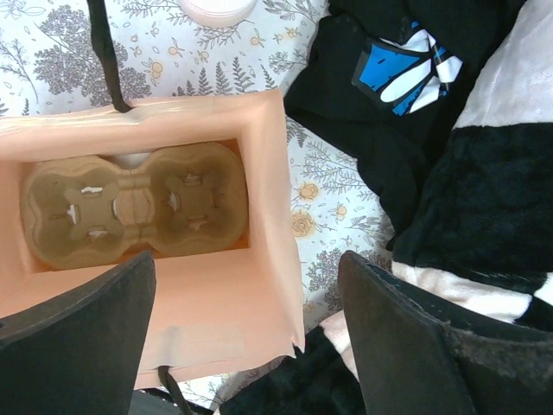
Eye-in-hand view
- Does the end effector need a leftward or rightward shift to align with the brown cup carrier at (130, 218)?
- I'm going with left.
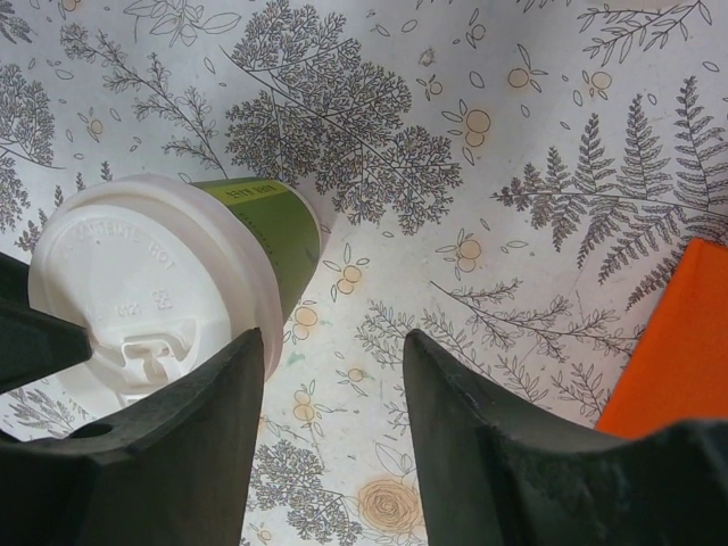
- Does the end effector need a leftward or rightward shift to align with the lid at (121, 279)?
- I'm going with left.
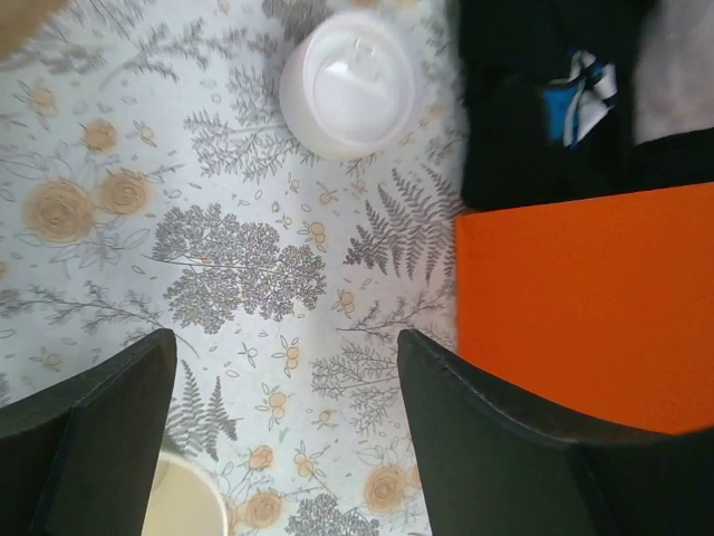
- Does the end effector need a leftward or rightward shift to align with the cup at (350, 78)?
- I'm going with right.
